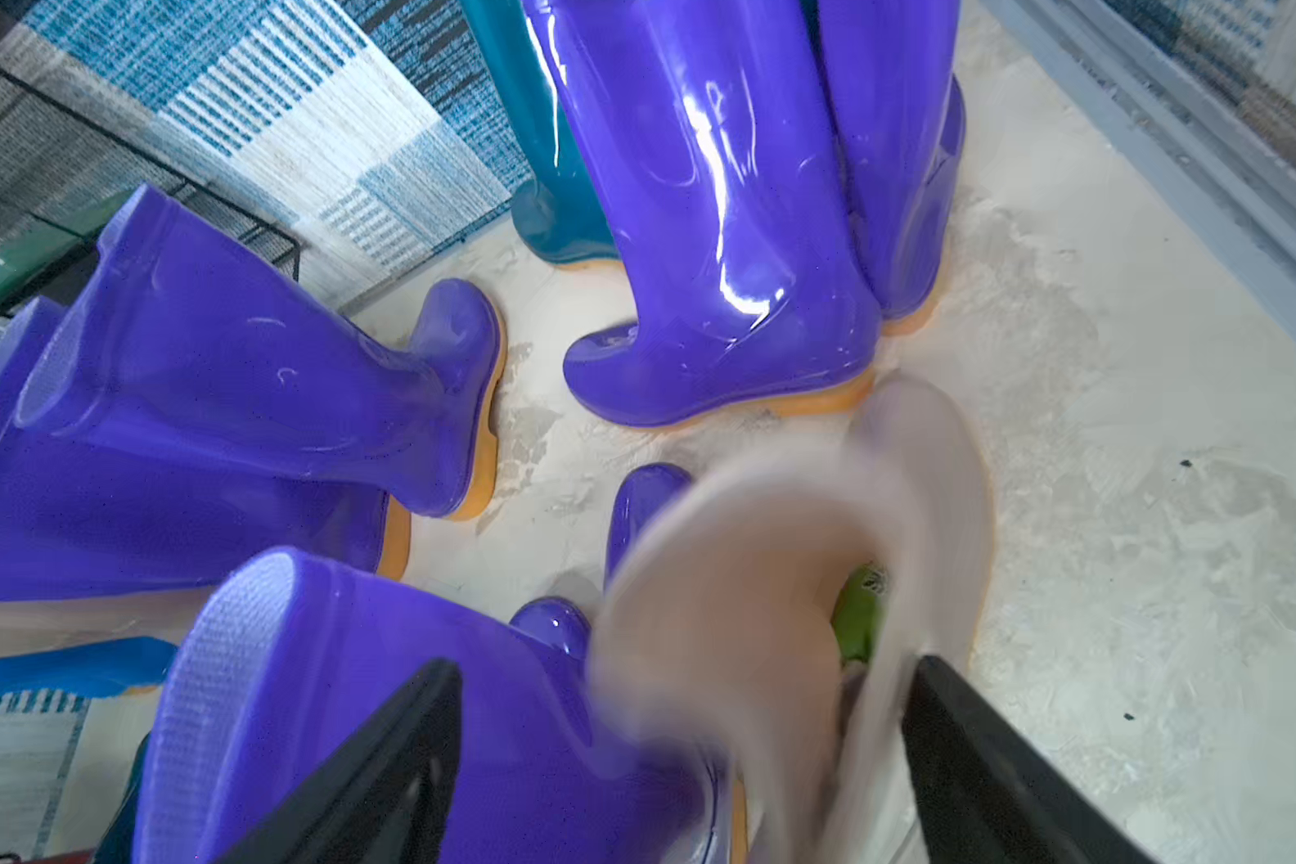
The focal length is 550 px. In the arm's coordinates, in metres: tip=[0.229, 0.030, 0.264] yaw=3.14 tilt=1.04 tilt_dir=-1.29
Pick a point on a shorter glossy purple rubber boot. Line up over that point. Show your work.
Shorter glossy purple rubber boot: pixel (312, 637)
Where the gripper would land: (892, 712)
Offset right in the image ≈ -0.097 m
Offset up in the image ≈ 0.012 m
Image right, in the arm's axes = (cos(yaw), sin(yaw)) = (cos(3.14), sin(3.14)) = (-1.000, 0.002)
Image up, in the arm's axes = (-sin(yaw), cos(yaw)) = (-0.002, -1.000)
Move = offset right × image right + offset up × image up = -0.097 × (-1.000, 0.002) + 0.012 × (-0.002, -1.000) = (0.097, -0.012) m
Goal = tip + move = (0.229, 0.030) + (0.097, -0.012) = (0.326, 0.018) m
Distance to move = √(0.097² + (-0.012)²) = 0.098 m
Lined up to begin with (within 0.02 m)? 0.098 ≥ 0.02, so no
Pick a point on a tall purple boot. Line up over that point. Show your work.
Tall purple boot: pixel (197, 364)
Where the gripper would land: (892, 712)
Offset right in the image ≈ -0.313 m
Offset up in the image ≈ 0.154 m
Image right, in the arm's axes = (cos(yaw), sin(yaw)) = (cos(3.14), sin(3.14)) = (-1.000, 0.002)
Image up, in the arm's axes = (-sin(yaw), cos(yaw)) = (-0.002, -1.000)
Move = offset right × image right + offset up × image up = -0.313 × (-1.000, 0.002) + 0.154 × (-0.002, -1.000) = (0.313, -0.155) m
Goal = tip + move = (0.229, 0.030) + (0.313, -0.155) = (0.542, -0.125) m
Distance to move = √(0.313² + (-0.155)²) = 0.349 m
Lined up to begin with (within 0.02 m)? 0.349 ≥ 0.02, so no
